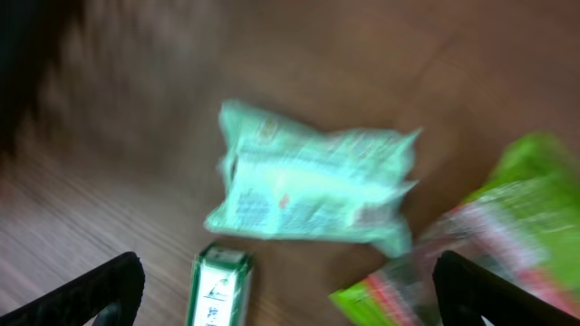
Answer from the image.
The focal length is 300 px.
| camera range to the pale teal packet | 175 mm |
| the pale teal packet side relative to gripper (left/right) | right |
